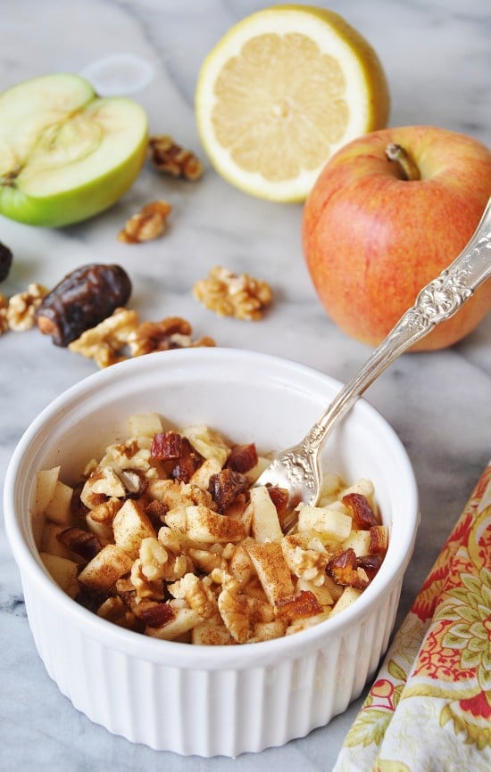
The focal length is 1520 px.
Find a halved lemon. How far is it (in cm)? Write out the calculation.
Position in the image: (287, 98)
Edges: (217, 169), (353, 28)
Span in the image = sqrt((353 - 217)^2 + (169 - 28)^2) = 196 px
True span ≈ 6.1 cm
Distance from the camera = focal length * true span / span in the image = 1520 * 6.1 / 196 = 47.3 cm
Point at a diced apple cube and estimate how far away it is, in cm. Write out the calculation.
Position in the image: (271, 570)
Edges: (256, 542), (284, 599)
Span in the image = sqrt((284 - 256)^2 + (599 - 542)^2) = 64 px
True span ≈ 1.5 cm
Distance from the camera = focal length * true span / span in the image = 1520 * 1.5 / 64 = 35.6 cm
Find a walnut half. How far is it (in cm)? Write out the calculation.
Position in the image: (233, 294)
Edges: (195, 285), (270, 303)
Span in the image = sqrt((270 - 195)^2 + (303 - 285)^2) = 77 px
True span ≈ 2.3 cm
Distance from the camera = focal length * true span / span in the image = 1520 * 2.3 / 77 = 45.4 cm
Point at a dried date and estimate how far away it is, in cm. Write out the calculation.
Position in the image: (82, 301)
Edges: (40, 331), (125, 271)
Span in the image = sqrt((125 - 40)^2 + (331 - 271)^2) = 104 px
True span ≈ 3.0 cm
Distance from the camera = focal length * true span / span in the image = 1520 * 3.0 / 104 = 43.8 cm
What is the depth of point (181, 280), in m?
0.47
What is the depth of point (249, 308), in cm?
44.8
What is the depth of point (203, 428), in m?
0.39
